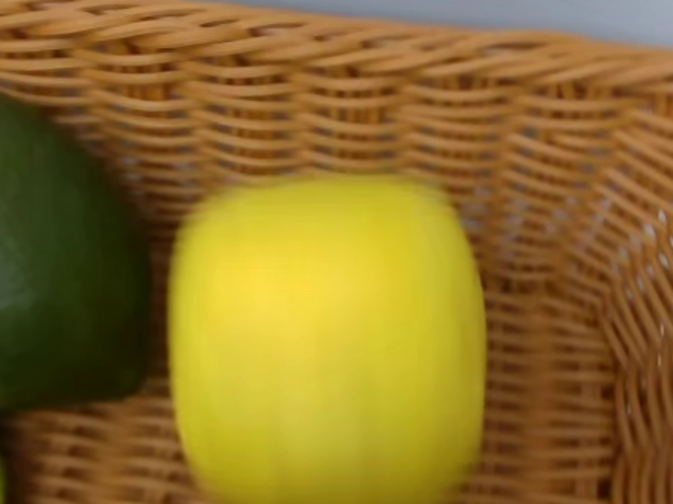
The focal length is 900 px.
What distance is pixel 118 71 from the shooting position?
22.5 cm

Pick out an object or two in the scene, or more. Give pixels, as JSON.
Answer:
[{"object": "lemon", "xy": [327, 346]}]

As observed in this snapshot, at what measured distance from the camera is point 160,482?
23.6 centimetres

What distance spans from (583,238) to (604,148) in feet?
0.095

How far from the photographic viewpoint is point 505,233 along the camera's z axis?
0.250m

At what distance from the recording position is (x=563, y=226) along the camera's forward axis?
244 mm

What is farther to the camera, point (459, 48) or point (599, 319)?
point (599, 319)

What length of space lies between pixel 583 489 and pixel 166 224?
0.136m

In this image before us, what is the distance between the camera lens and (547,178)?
0.235m

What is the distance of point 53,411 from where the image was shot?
24.5cm

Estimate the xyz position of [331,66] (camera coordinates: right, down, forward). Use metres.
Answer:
(-0.001, -0.044, 0.217)

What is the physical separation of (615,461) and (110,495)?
5.22 inches

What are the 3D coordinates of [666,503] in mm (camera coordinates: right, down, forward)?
(79, 60, 218)

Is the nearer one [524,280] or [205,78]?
[205,78]

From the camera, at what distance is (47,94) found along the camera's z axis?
0.231m

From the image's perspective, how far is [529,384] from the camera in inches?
9.77

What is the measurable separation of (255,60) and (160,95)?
0.027 meters
